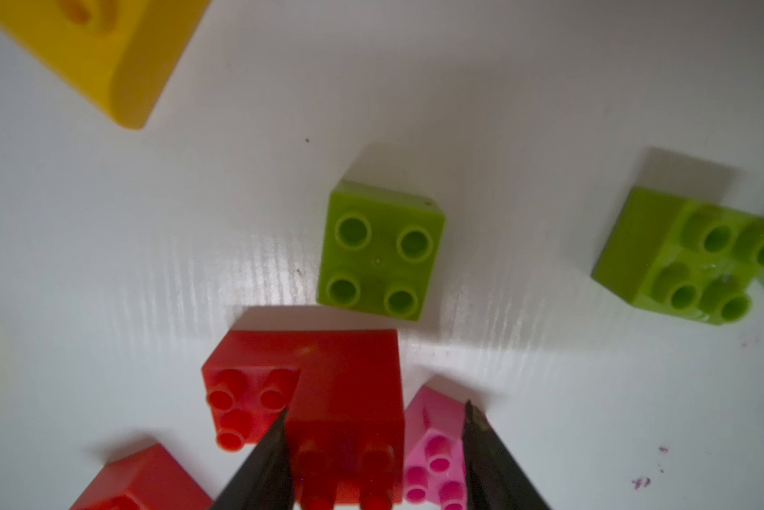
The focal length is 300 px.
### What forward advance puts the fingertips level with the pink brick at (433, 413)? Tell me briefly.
I'd say 1.3 centimetres.

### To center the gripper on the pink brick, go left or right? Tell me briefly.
That's right.

